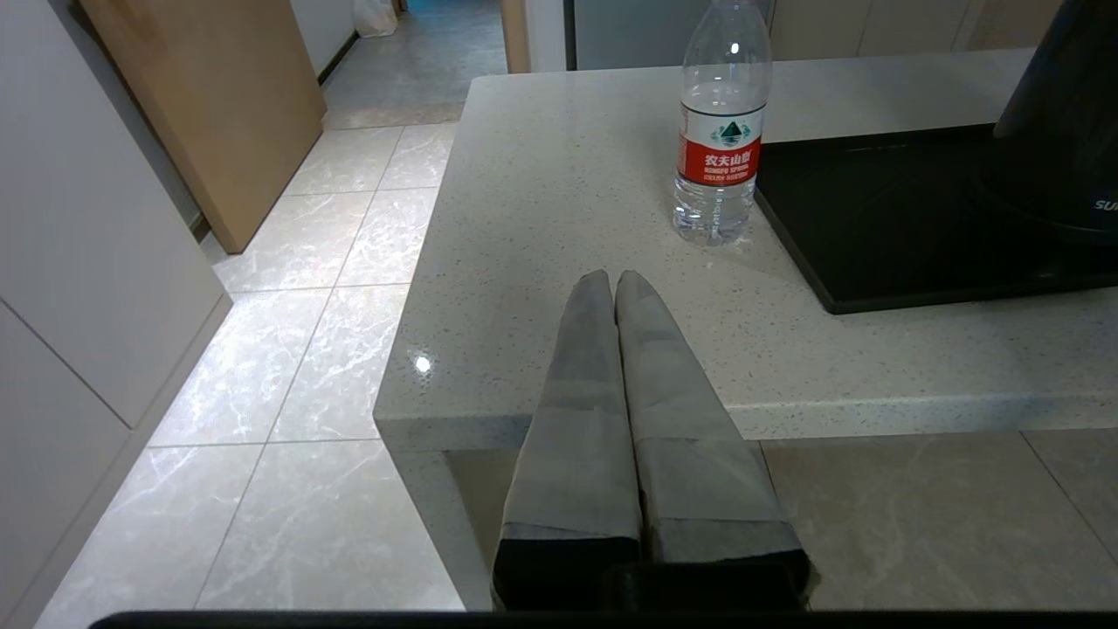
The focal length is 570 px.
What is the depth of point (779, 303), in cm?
44.6
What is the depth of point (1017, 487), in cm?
117.1
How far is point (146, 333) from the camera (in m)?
1.528
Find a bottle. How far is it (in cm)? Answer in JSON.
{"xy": [728, 59], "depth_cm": 40.1}
